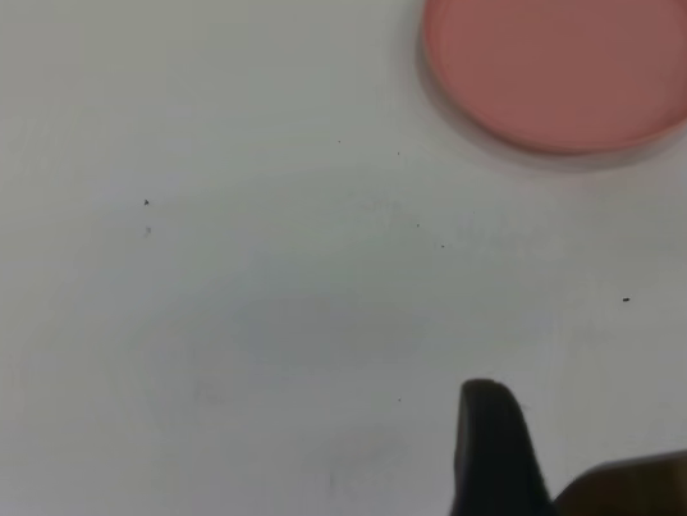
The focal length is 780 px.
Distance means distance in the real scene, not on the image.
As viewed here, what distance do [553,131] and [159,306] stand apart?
0.268 meters

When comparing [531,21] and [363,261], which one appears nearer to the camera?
[363,261]

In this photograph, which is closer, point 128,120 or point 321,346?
point 321,346

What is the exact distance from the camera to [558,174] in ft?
1.597

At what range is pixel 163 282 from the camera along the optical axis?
0.464 metres

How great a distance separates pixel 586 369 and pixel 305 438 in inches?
6.22

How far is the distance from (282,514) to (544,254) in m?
0.209

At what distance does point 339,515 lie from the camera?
0.404 m

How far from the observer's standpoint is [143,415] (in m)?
0.430

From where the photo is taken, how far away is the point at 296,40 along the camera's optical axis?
0.542 metres

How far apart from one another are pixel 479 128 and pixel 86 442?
30.1cm

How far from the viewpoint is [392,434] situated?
0.420m

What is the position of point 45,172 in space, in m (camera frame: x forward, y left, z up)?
(0.501, 0.190, 0.055)

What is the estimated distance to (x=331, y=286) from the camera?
0.459 metres

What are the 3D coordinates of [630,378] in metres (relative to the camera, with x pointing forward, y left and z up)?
(0.428, -0.155, -0.065)

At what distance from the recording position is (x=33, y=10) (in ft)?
1.842

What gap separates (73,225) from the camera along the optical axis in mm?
483

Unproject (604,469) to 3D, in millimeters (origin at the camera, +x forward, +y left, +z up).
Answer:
(414, -136, -111)

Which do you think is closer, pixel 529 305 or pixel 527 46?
pixel 529 305

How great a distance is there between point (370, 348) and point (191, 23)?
0.887 ft

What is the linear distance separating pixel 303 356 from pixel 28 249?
0.183m
